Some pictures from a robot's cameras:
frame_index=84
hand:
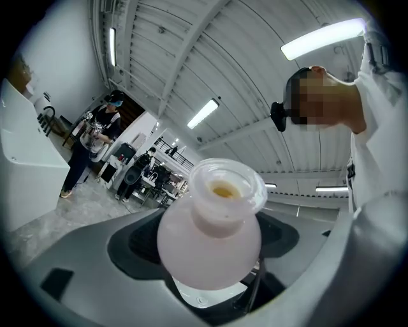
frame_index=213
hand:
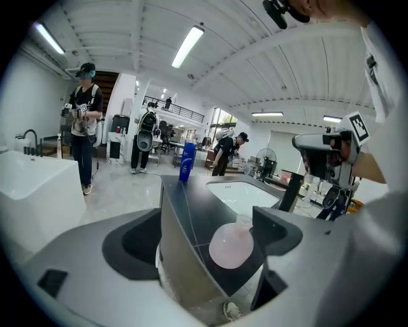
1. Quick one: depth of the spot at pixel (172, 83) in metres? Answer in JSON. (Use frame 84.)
{"value_m": 1.7}
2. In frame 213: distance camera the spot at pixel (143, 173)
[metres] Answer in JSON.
{"value_m": 2.0}
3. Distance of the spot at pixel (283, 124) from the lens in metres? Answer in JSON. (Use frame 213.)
{"value_m": 3.5}
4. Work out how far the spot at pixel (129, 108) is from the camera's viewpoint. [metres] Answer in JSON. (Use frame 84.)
{"value_m": 2.8}
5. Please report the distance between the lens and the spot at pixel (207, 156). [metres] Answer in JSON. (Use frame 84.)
{"value_m": 3.9}
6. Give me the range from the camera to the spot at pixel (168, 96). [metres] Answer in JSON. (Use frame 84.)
{"value_m": 2.1}
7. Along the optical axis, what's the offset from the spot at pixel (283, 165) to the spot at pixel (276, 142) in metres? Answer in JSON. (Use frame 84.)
{"value_m": -0.4}
